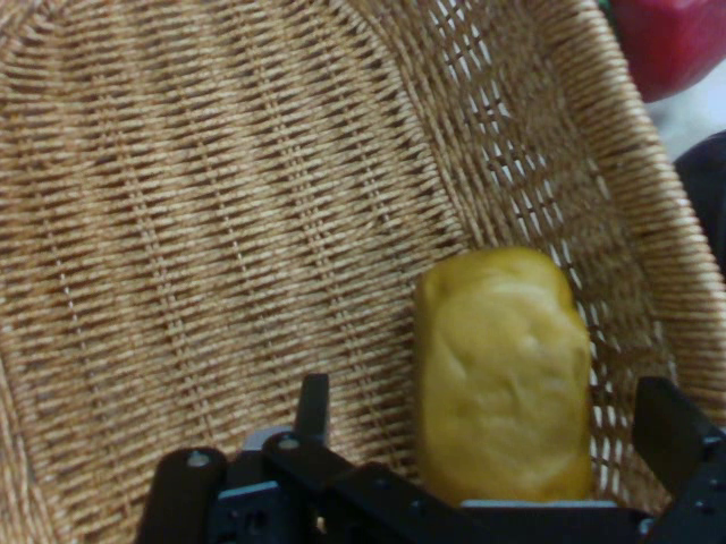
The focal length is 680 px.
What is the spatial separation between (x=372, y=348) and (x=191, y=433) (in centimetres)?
7.1

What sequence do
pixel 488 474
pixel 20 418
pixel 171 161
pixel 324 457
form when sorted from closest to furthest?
pixel 324 457, pixel 488 474, pixel 20 418, pixel 171 161

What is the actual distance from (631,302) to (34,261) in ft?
0.680

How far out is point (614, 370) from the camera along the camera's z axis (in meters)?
0.227

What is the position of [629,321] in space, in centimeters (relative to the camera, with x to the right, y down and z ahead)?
(8.4, 1.6, 21.9)

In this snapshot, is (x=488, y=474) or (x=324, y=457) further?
(x=488, y=474)

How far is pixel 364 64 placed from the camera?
273 mm

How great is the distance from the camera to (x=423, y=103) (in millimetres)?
268

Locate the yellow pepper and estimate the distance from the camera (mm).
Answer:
(506, 368), 202 mm

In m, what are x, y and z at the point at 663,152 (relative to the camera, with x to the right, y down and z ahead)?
(0.086, -0.034, 0.199)

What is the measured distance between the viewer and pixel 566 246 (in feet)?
0.782

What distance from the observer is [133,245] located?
0.837ft

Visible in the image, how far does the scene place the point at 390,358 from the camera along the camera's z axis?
0.825 ft

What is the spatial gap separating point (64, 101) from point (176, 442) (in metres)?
0.137

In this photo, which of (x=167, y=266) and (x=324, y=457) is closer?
(x=324, y=457)

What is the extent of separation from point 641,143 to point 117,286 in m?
0.183

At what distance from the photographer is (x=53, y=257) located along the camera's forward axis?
25.2 cm

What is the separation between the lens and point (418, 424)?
208 mm
